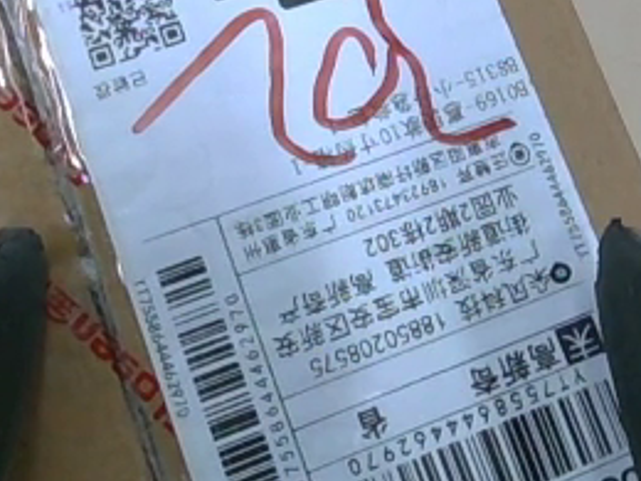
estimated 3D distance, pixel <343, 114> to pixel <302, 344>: 3.8 cm
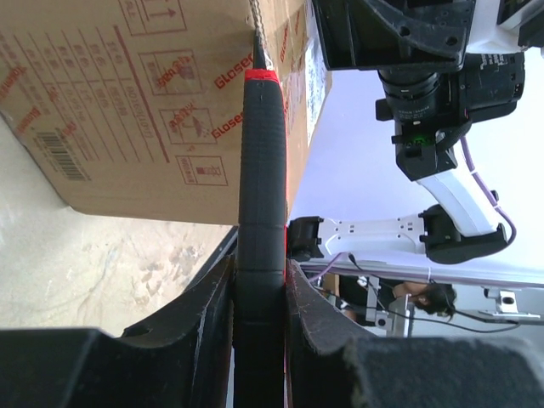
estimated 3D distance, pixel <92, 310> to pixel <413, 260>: 87.6 cm
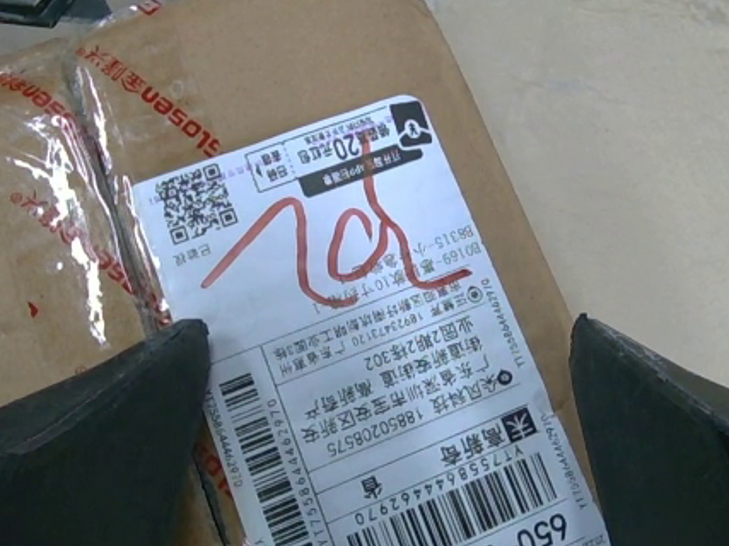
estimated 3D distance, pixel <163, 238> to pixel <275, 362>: 4.0 cm
